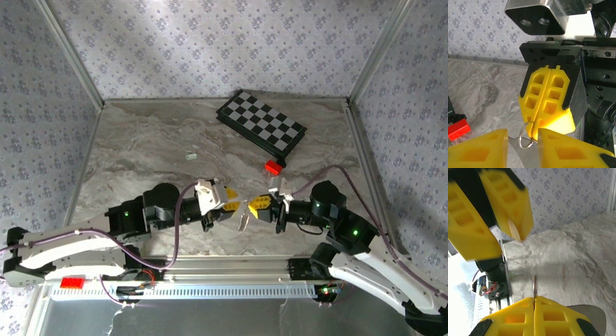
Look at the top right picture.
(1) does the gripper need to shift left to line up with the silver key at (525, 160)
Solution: No.
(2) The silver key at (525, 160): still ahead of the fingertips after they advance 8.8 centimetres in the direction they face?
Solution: Yes.
